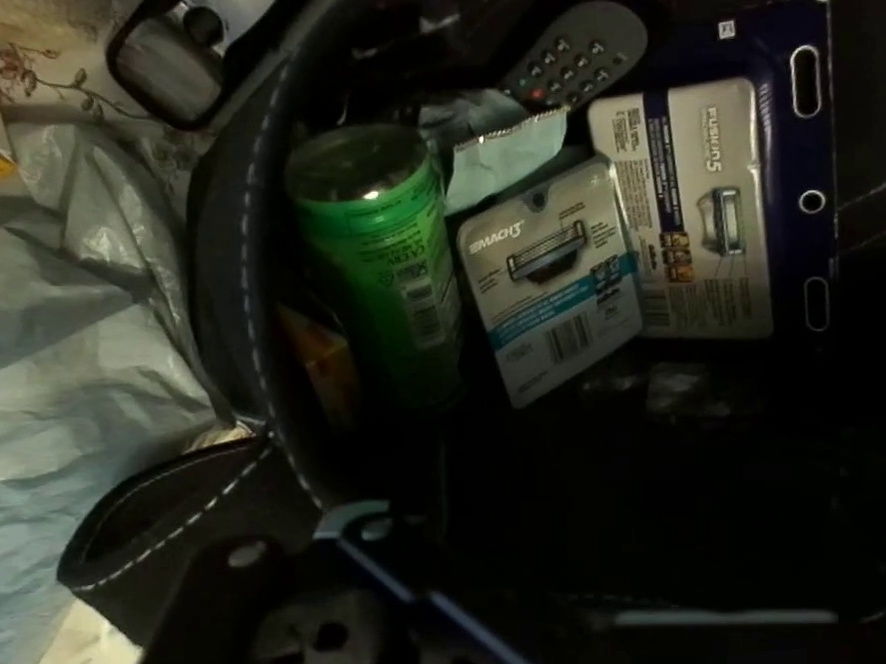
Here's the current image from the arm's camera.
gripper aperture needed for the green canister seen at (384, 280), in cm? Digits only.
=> 6.6
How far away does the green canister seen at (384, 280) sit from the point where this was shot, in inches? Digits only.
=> 13.3
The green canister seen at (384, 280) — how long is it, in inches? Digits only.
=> 6.0
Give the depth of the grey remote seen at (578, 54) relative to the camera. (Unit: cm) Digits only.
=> 35.5
